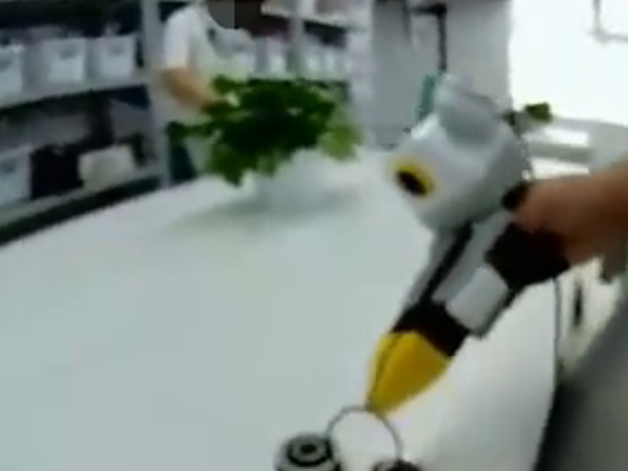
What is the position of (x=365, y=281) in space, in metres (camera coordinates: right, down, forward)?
(0.065, 0.058, 0.588)

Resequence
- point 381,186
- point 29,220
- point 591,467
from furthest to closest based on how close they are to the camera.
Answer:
point 29,220
point 381,186
point 591,467

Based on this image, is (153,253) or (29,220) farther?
(29,220)

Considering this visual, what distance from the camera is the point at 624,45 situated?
376.8cm

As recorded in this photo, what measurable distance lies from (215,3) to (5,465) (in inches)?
65.19

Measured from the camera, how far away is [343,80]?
4312 millimetres

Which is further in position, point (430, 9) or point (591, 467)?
point (430, 9)

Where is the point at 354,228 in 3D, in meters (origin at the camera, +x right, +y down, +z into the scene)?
(0.073, -0.013, 0.842)

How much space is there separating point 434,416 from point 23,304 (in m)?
0.617

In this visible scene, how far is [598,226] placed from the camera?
0.259 meters

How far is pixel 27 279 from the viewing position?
73.4 centimetres

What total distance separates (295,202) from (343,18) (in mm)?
3792

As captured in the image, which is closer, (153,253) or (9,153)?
(153,253)

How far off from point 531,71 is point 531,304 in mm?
4791

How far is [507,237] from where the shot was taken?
0.790ft

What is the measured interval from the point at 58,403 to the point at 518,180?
16.21 inches

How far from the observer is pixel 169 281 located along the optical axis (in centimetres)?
64.1

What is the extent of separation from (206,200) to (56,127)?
1990 millimetres

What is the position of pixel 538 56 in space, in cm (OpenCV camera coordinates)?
(230.3, -200.6, 433.8)

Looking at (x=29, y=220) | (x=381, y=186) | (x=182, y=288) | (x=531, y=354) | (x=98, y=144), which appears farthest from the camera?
(x=98, y=144)

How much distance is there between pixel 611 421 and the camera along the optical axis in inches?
10.09

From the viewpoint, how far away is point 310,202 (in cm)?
105.8

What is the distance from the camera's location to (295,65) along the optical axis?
3.622 meters
